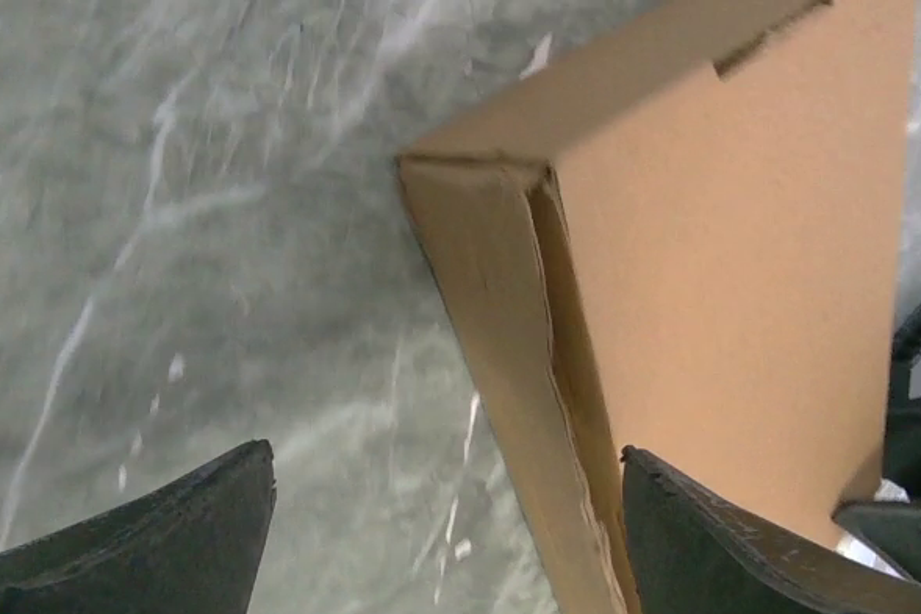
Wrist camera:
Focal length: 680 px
How far is the cardboard near 657,202 laterally from where the fingertips are? In inches, please. Roughly is fine. Don't use digits.

right: two inches

How far ahead of the fingertips is the cardboard near 657,202, measured along the gripper's pointing direction? In inches, please. Roughly is fine. Don't use digits.

two inches

